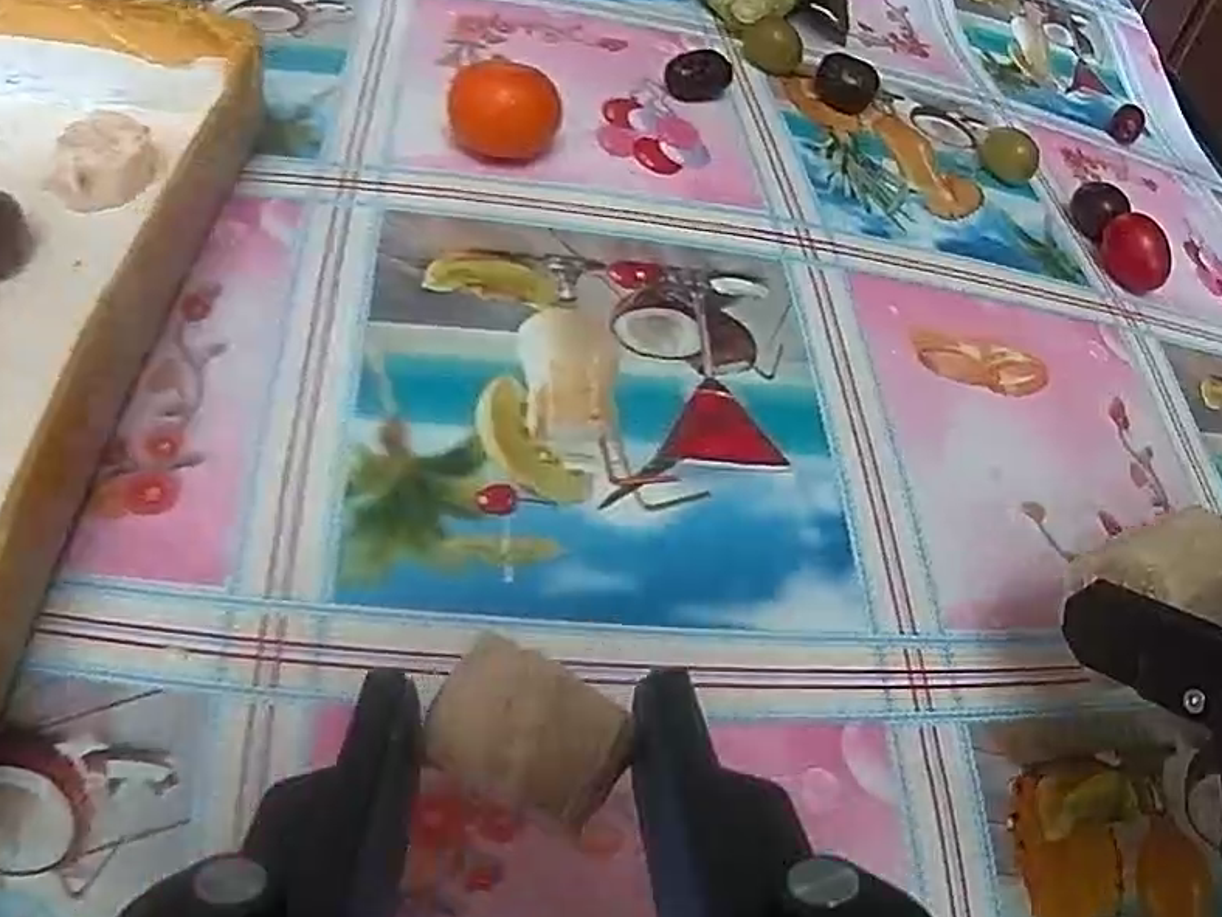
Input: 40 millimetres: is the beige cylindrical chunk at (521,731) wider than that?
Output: No
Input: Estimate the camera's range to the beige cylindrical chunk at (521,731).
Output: About 107 millimetres
